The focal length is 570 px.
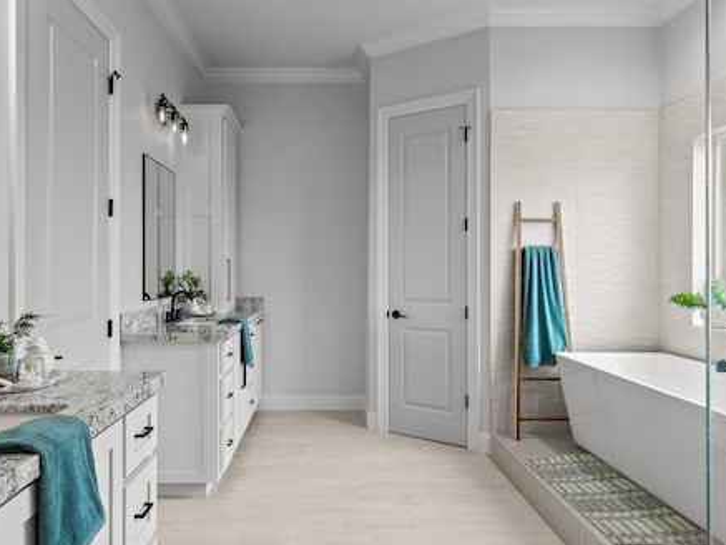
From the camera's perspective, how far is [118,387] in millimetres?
1607

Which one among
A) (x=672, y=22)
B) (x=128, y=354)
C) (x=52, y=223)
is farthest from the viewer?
(x=672, y=22)

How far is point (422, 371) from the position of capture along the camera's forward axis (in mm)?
4179

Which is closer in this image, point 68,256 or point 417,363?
point 68,256

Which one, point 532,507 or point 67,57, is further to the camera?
point 532,507

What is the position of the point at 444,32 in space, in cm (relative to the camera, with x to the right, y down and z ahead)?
(56, -167, 401)

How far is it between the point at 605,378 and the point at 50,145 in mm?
2856

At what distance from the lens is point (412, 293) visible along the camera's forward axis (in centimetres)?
422

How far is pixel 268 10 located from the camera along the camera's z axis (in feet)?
12.3

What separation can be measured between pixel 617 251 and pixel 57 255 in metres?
3.36

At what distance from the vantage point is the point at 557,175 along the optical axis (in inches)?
152

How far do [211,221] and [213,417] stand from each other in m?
1.71

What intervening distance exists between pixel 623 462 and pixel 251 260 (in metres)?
3.18

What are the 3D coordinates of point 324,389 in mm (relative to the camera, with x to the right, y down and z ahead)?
(-342, 1023, 4956)

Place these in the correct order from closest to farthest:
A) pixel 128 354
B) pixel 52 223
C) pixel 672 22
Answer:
pixel 52 223 < pixel 128 354 < pixel 672 22

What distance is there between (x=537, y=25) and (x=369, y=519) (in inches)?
128

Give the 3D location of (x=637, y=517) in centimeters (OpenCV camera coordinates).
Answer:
(118, 106, 254)

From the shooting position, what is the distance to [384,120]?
431 centimetres

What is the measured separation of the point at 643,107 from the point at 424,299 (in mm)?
1942

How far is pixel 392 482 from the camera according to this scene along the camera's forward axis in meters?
3.26

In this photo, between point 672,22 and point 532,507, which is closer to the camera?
point 532,507

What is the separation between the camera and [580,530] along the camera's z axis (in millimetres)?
2448

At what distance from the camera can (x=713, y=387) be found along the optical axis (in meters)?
1.78
